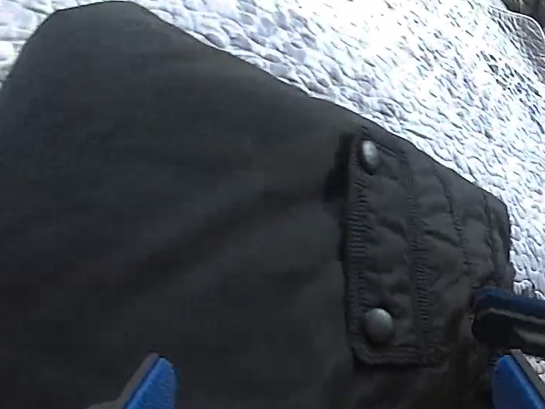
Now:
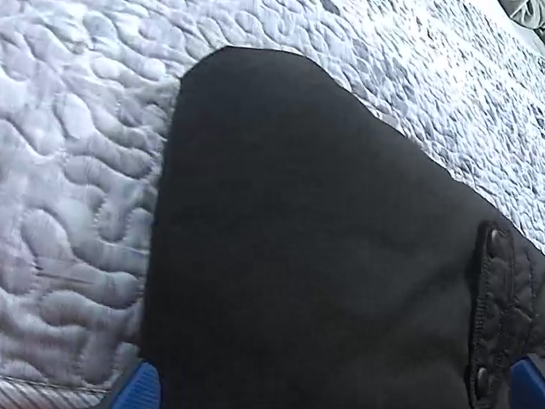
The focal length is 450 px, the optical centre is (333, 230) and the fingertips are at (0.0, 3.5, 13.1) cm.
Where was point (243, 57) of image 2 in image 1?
[68, 15]
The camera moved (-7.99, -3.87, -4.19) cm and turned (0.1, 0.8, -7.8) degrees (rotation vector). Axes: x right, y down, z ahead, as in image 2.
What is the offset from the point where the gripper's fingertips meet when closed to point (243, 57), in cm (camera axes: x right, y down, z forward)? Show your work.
In image 1: (68, 15)
Lens distortion: too large to triangulate
Depth ≈ 22.5 cm
Right of the camera ≈ -4.8 cm
Down from the camera ≈ -9.2 cm
Offset = (right, down, depth) − fingertips = (-4.8, -9.2, 22.5) − (0.0, 3.5, 13.1) = (-4.8, -12.7, 9.4) cm
Between the fingers? no
